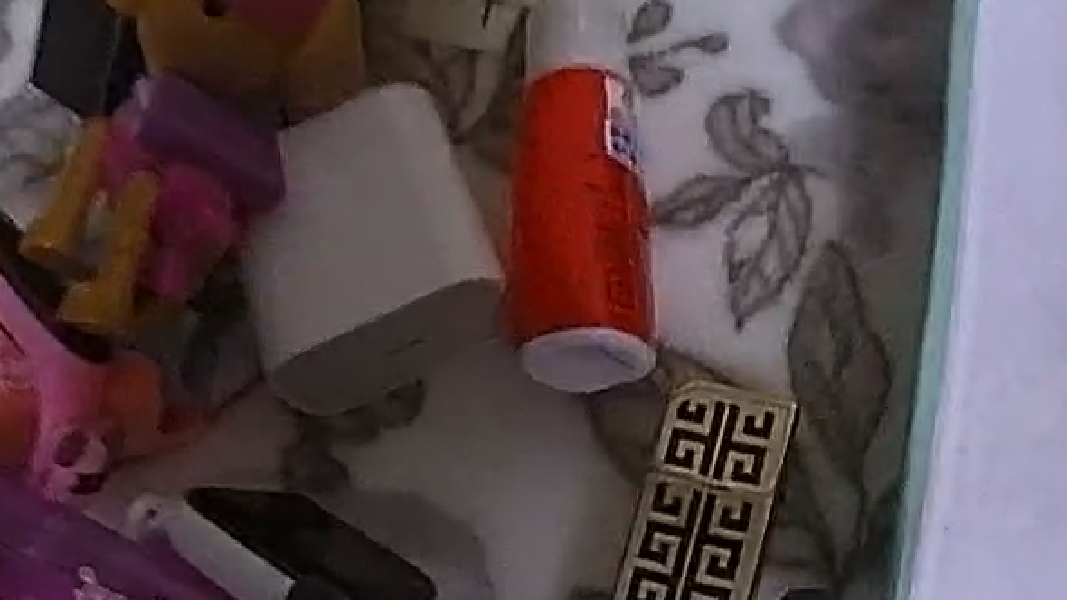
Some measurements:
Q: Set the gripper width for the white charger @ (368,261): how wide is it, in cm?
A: 4.0 cm.
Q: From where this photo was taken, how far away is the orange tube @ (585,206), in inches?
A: 6.8 in.
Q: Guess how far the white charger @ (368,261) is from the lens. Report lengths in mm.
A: 173 mm.
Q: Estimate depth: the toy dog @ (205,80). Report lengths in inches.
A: 6.8 in.
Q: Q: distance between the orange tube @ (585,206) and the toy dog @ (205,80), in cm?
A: 6.6 cm.
